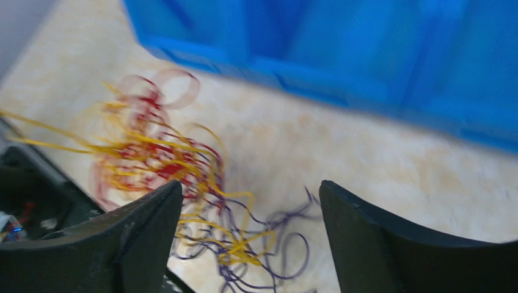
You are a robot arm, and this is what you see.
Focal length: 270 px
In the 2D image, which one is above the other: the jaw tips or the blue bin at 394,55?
The blue bin at 394,55.
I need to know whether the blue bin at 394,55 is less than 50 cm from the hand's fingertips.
Yes.
